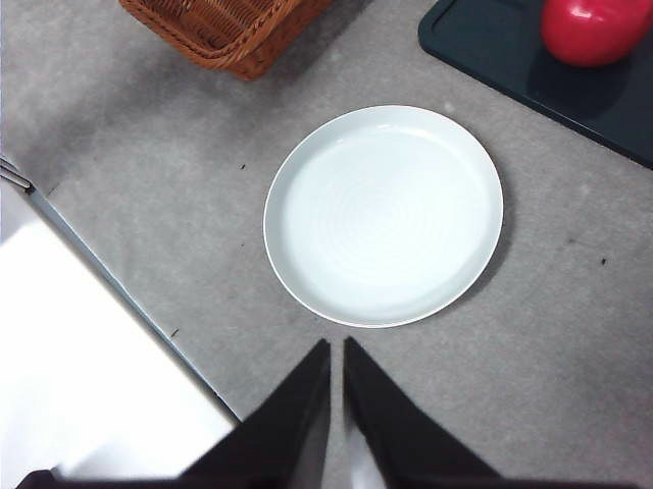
will need to grip the plate, how wide is it It's about 18.6cm across.
How far do you reckon the tomato at (594, 26) is from the plate at (385, 214)? Roughly 19.4cm.
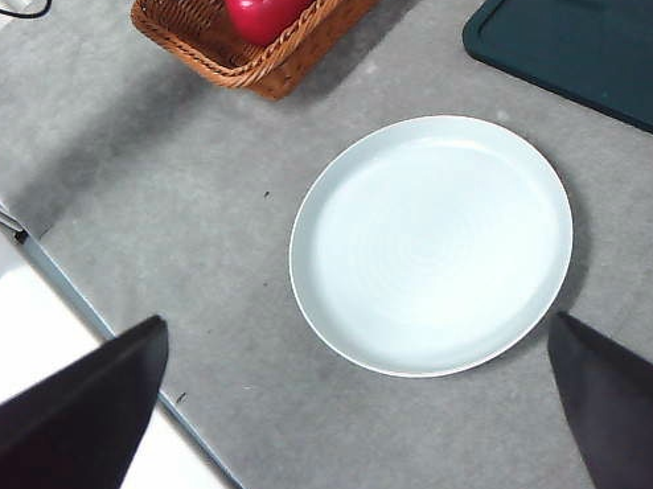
will need to grip the white plate, how wide is it It's about 18.6cm across.
How far do you reckon the white plate at (431, 245) is from the dark tray at (645, 28)? Roughly 21.9cm.
